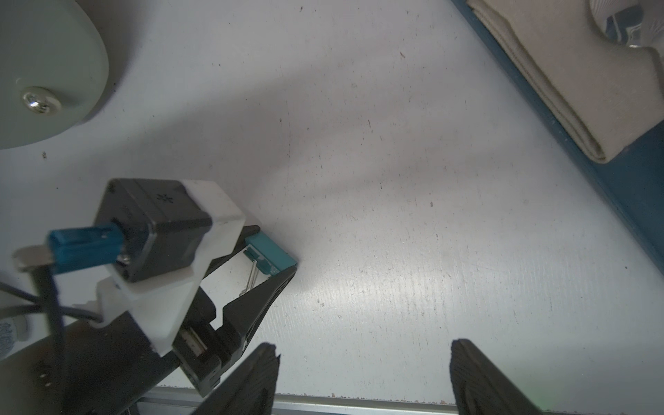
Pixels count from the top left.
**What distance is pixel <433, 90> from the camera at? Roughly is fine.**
Looks like 17 cm.

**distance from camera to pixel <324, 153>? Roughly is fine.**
Its depth is about 20 cm.

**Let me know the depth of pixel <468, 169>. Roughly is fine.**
I'd say 17 cm.

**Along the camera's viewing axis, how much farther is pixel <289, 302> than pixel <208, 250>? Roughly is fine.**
Pixel <289, 302> sits 10 cm further back.

